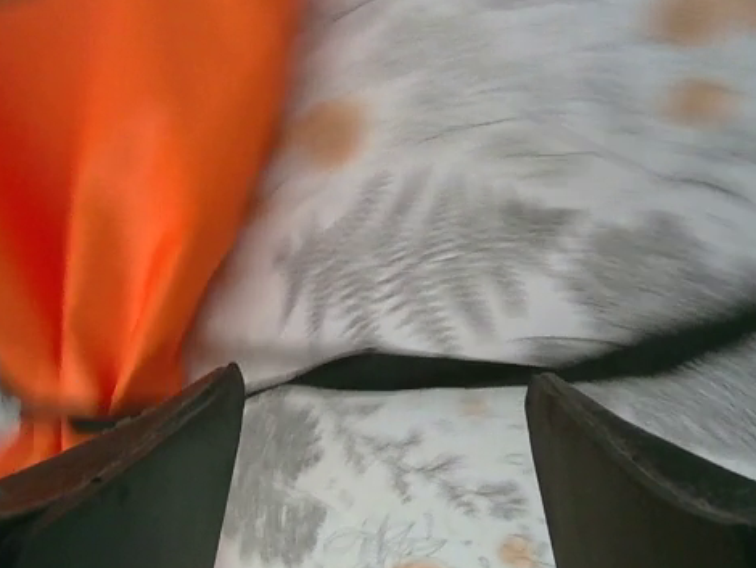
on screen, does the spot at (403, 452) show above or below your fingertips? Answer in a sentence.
The spot at (403, 452) appears below the fingertips in the picture.

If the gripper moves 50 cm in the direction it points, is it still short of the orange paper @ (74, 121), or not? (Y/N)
N

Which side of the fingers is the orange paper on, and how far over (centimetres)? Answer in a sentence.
The side-to-side move that centers the gripper on the orange paper is 15.9 cm left.

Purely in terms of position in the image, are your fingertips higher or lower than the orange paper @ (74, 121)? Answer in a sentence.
The fingertips are lower in the image.

